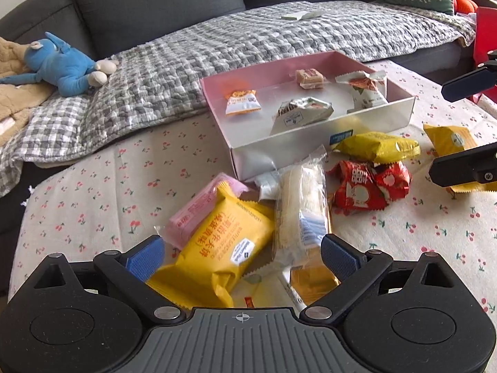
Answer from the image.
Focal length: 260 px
<question>If the pink packet seen at x=184, y=222 were in the middle of the frame, which direction, right or left, would the camera turn to put the cream snack packet seen at x=295, y=113 there instead?</question>
<answer>Right</answer>
<question>In a y-up frame laid over the photo, is the y component of the offset vector from the jam biscuit packet seen at x=238, y=228 toward the cream snack packet seen at x=295, y=113 negative or positive?</question>
<answer>Positive</answer>
<question>In which direction, rightward or leftward from the camera, would a sideways sweep of the pink packet seen at x=184, y=222 bring it into contact with the cream snack packet seen at x=295, y=113?</question>
<answer>Rightward</answer>
